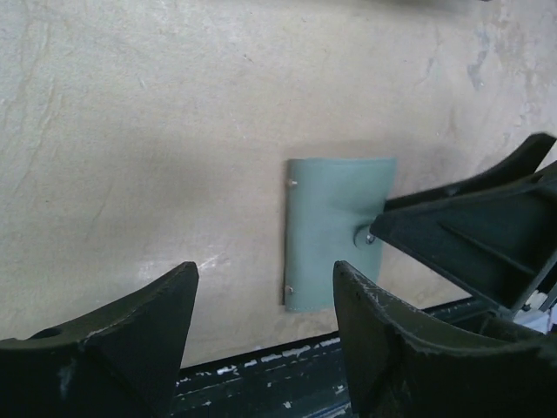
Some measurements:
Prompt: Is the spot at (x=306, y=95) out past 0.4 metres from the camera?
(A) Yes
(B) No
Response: B

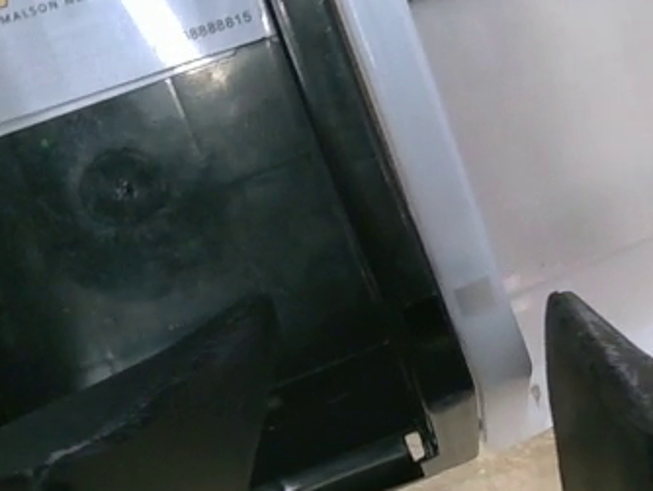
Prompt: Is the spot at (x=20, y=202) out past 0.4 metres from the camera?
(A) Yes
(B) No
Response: B

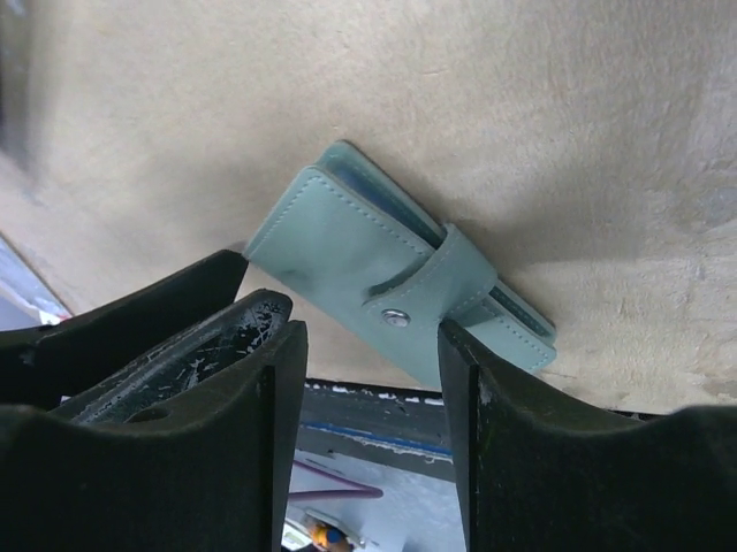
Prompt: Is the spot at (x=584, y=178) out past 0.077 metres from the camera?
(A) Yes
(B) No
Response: A

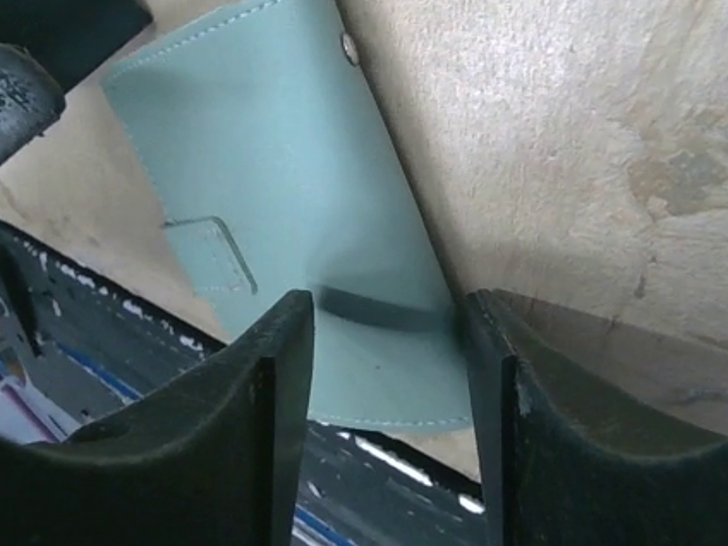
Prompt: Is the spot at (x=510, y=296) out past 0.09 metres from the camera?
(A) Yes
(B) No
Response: A

